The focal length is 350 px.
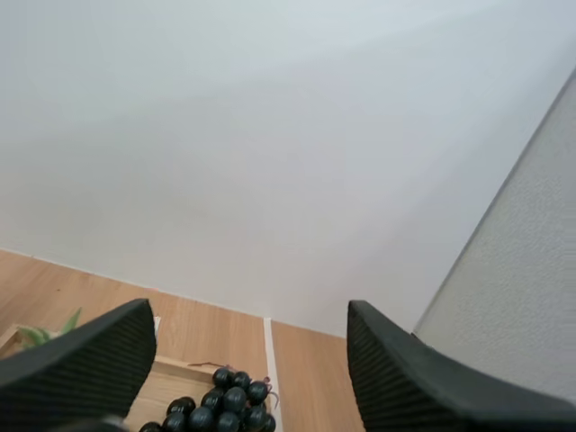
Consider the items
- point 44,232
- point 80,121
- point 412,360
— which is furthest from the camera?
point 44,232

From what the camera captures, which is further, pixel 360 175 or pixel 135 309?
pixel 360 175

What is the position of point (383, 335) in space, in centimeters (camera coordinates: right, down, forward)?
(2.3, 2.8, 8.4)

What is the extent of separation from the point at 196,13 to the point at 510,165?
1.531 ft

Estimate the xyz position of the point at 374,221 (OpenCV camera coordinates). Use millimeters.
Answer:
(127, 3, 526)

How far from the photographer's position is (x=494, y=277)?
0.523 m

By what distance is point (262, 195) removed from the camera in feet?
1.615

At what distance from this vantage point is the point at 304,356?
0.501 m

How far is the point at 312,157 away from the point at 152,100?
0.215 m

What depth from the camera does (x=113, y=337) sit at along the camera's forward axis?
90 mm

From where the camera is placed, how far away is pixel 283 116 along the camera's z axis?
447 millimetres

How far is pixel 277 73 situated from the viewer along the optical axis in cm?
42.4

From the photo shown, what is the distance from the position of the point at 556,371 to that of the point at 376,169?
1.078ft

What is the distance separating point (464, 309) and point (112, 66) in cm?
60.8

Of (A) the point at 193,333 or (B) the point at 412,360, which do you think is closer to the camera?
(B) the point at 412,360

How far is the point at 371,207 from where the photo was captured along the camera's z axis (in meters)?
0.515

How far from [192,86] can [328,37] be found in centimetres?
17.3

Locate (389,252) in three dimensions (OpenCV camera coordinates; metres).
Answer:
(0.156, 0.052, 0.551)

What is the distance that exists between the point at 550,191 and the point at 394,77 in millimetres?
265

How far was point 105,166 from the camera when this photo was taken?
1.500ft

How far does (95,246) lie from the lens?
50.2 cm

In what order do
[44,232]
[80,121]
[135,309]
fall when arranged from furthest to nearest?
[44,232] → [80,121] → [135,309]

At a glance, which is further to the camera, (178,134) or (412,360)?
(178,134)
